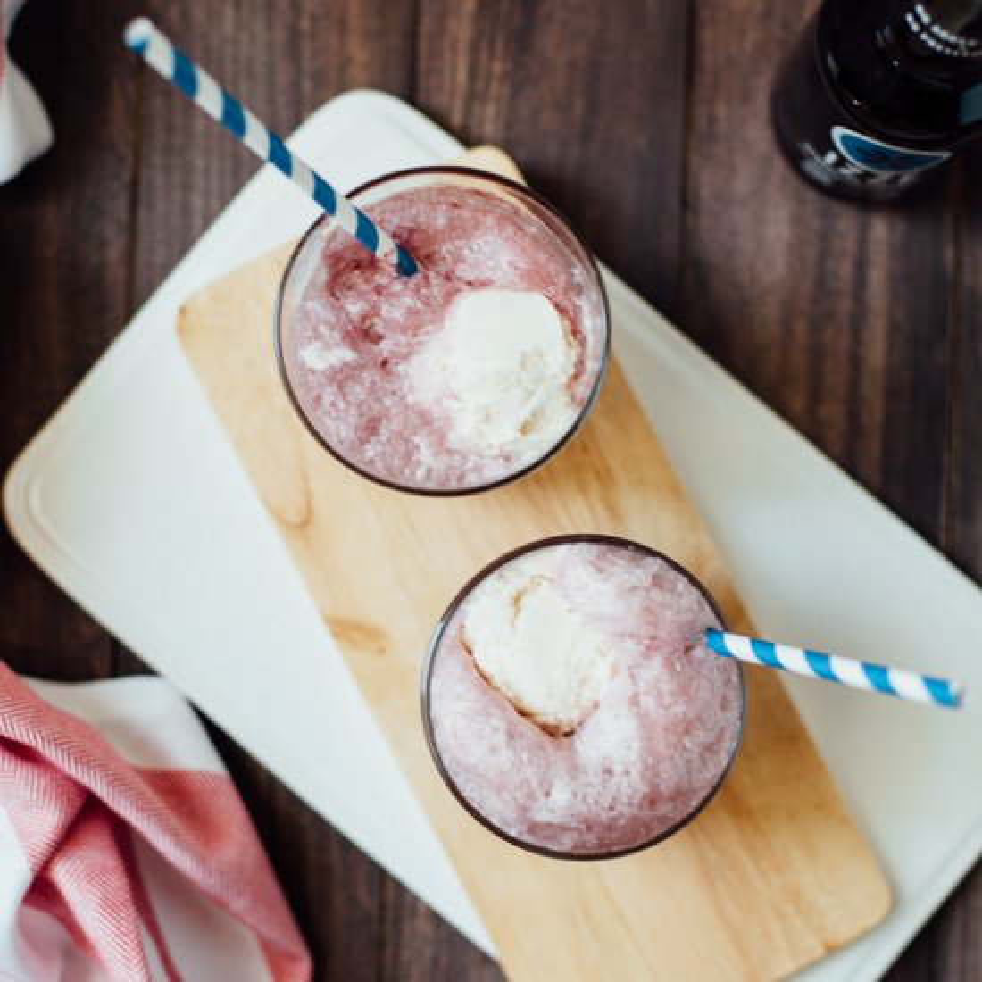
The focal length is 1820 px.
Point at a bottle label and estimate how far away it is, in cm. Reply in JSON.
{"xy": [882, 154], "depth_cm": 51.9}
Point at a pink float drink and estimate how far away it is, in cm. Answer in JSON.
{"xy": [445, 332], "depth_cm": 47.8}
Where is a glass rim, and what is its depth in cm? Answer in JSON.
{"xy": [516, 193], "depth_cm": 49.1}
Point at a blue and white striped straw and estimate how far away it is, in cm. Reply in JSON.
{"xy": [259, 140], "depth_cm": 41.5}
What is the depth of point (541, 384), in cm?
47.7
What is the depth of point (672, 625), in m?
0.48
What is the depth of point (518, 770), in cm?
47.6
